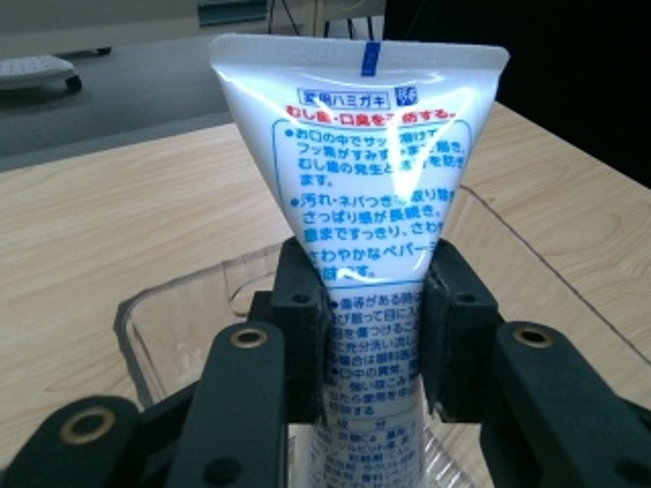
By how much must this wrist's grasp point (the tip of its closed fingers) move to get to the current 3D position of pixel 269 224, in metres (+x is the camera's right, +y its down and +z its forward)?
(-0.045, -0.020, 0.179)

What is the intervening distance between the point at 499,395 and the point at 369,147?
53 mm

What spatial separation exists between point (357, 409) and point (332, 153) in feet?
0.172

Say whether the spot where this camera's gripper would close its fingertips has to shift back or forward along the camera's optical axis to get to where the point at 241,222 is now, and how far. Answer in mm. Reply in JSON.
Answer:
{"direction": "forward", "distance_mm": 179}

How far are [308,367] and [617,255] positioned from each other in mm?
300

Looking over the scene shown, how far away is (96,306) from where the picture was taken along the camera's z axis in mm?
235

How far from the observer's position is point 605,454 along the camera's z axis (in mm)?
51

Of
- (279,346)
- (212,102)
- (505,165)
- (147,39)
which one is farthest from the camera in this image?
(212,102)

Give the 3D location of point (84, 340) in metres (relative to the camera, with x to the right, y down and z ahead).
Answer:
(-0.121, 0.049, 0.219)

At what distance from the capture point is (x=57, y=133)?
4.509 ft

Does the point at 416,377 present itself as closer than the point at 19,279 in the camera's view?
Yes

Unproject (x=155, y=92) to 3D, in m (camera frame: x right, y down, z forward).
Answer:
(-0.629, -0.561, 1.618)

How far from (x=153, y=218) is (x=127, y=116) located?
137.8 centimetres

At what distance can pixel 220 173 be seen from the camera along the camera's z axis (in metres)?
0.328

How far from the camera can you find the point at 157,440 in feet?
0.216

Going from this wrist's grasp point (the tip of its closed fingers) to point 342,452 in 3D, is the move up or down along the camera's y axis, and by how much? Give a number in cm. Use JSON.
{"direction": "down", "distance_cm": 3.6}

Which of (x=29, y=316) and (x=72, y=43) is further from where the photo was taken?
(x=72, y=43)

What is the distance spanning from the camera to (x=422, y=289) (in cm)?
9.1

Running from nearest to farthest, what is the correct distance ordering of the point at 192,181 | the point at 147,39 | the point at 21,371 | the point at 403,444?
the point at 403,444 < the point at 21,371 < the point at 192,181 < the point at 147,39

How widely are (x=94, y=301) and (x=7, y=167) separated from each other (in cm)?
129.1

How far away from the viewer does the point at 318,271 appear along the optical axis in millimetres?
89

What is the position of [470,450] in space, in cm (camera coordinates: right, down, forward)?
(6.5, 9.2, 19.7)

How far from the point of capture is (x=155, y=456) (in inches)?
2.54

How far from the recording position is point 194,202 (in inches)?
11.91

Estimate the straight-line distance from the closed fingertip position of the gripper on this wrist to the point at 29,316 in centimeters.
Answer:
19.9

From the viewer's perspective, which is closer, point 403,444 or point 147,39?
point 403,444

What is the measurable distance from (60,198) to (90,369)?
0.462 ft
